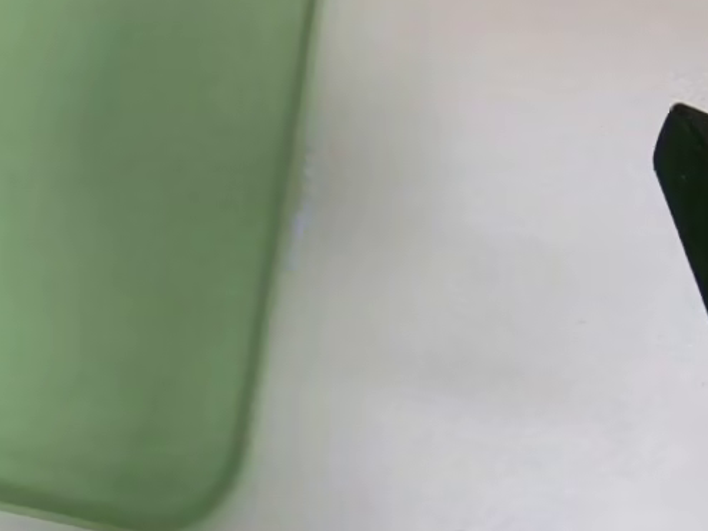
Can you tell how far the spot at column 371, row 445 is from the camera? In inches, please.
13in
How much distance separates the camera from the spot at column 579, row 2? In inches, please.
14in
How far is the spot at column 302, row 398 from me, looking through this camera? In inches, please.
13in
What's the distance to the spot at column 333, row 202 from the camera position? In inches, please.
13in
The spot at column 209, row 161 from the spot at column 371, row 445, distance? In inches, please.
5in
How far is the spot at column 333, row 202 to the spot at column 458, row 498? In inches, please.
4in
